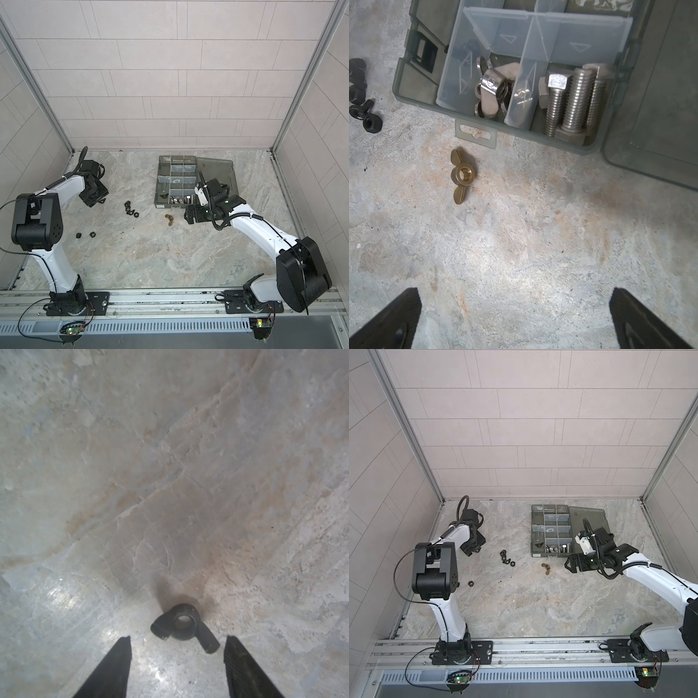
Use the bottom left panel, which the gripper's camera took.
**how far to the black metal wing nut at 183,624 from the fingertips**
2.6 centimetres

